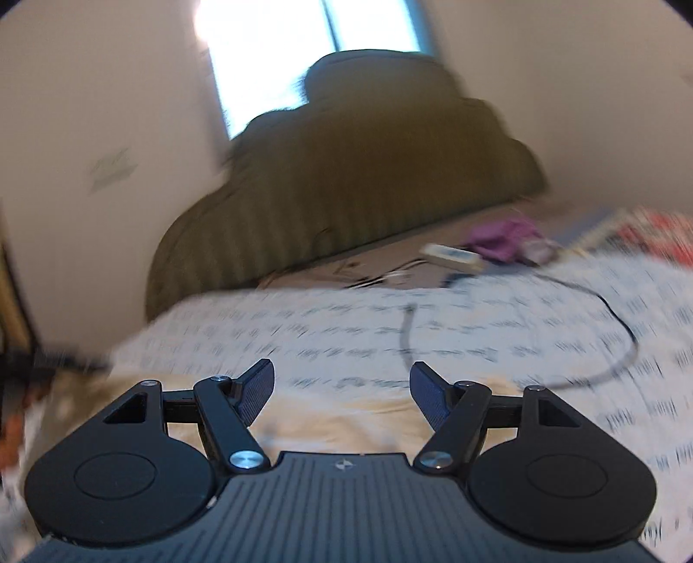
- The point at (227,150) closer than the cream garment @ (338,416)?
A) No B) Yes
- A
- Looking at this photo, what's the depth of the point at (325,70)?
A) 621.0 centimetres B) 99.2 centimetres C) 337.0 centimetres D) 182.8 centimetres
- B
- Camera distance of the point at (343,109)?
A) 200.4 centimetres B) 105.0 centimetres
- B
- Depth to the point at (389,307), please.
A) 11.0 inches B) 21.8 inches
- B
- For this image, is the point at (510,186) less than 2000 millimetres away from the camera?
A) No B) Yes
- B
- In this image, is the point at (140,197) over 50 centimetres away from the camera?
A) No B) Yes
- B
